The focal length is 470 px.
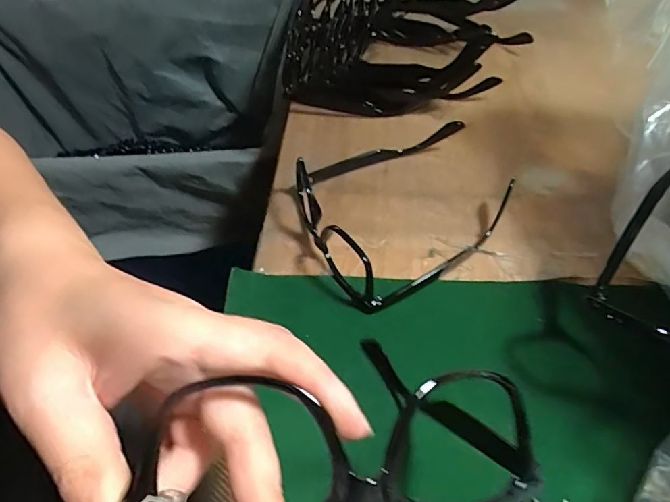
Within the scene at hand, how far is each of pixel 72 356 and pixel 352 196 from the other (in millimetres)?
276

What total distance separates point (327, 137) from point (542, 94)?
22.8 cm

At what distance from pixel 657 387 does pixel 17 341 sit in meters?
0.310

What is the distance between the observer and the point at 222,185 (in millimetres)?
585

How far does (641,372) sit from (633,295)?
0.215 ft

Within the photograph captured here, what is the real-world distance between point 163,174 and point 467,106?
362 mm

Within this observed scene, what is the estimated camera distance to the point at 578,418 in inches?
10.54

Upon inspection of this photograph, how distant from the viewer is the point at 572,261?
0.343 meters

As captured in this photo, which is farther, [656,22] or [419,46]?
[419,46]

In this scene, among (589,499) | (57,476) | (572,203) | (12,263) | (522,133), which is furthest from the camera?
(522,133)

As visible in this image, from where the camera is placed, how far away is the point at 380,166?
0.422 metres

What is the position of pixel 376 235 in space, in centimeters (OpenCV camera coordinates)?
(3.3, -1.3, 37.1)

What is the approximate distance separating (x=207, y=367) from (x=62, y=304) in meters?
0.052

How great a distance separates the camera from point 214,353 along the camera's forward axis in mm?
151

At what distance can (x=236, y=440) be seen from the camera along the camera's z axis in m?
0.153

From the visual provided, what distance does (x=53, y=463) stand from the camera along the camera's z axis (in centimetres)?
14.7

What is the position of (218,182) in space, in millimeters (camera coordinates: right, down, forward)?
(-140, -83, 585)

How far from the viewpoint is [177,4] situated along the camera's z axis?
2.839ft

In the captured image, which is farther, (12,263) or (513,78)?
(513,78)

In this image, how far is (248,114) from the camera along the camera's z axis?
0.955 meters

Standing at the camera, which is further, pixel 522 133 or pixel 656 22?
pixel 522 133

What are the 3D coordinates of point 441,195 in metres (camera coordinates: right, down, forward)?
(0.090, -0.047, 0.393)

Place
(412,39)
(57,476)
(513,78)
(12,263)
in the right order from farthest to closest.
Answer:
1. (412,39)
2. (513,78)
3. (12,263)
4. (57,476)
